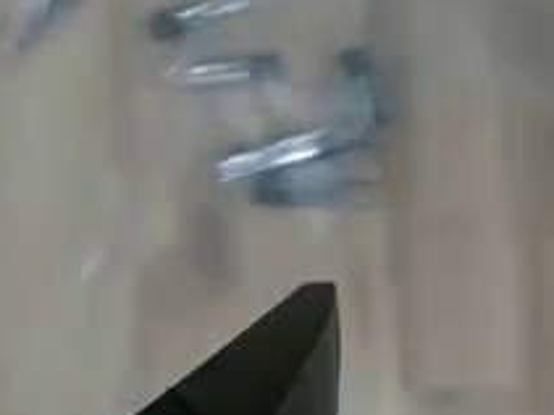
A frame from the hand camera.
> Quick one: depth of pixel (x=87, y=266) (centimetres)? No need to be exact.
33 cm
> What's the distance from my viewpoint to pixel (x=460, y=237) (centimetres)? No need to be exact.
30 cm
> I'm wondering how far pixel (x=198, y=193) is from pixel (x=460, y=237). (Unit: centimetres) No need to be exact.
10 cm
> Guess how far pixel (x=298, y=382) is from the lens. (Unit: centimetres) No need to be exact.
8 cm
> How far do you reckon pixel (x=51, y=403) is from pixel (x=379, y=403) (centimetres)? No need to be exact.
12 cm
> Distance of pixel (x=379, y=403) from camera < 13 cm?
No
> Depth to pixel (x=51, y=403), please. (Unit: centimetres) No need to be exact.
33 cm
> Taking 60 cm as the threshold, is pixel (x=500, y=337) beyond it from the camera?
No
